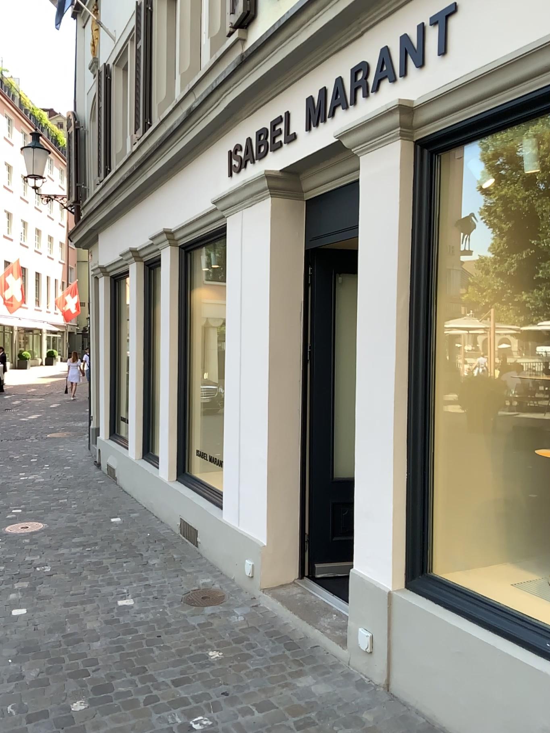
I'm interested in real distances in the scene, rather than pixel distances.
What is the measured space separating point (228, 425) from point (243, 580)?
1.06 m

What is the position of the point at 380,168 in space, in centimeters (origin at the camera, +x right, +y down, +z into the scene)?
(49, -92, 301)

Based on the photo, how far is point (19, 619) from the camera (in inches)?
148

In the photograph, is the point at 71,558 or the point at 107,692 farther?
the point at 71,558

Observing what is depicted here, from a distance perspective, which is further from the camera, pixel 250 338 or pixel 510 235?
pixel 250 338

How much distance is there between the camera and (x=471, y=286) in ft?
10.2

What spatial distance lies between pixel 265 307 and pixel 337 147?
111 cm

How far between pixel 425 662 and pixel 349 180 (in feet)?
8.32

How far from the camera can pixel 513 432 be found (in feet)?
10.7

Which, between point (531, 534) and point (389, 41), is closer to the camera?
point (389, 41)

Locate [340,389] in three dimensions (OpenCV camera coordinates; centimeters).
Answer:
(43, 15, 419)

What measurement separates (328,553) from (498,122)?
2.79m

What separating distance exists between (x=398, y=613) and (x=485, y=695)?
540 mm

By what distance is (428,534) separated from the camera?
300 centimetres

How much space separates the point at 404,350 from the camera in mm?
2959

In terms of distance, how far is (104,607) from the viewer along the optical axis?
3.95m

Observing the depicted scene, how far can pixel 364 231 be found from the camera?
121 inches

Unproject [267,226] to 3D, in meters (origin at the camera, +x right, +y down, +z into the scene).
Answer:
(-0.04, -0.89, 4.10)

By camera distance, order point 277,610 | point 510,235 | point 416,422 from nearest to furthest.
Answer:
point 416,422 → point 510,235 → point 277,610

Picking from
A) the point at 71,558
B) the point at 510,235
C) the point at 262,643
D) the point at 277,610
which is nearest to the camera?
the point at 510,235

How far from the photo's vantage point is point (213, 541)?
4729mm

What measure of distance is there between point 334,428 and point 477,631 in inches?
71.5

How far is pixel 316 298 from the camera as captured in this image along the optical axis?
4212mm
